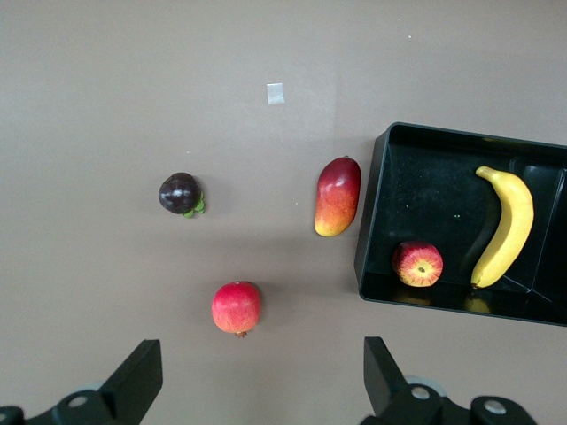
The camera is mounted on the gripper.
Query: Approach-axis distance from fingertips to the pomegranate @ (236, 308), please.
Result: around 34 centimeters
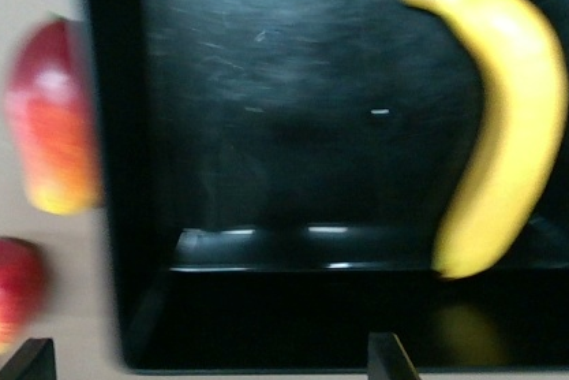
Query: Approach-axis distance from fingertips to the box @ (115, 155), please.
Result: around 13 centimeters
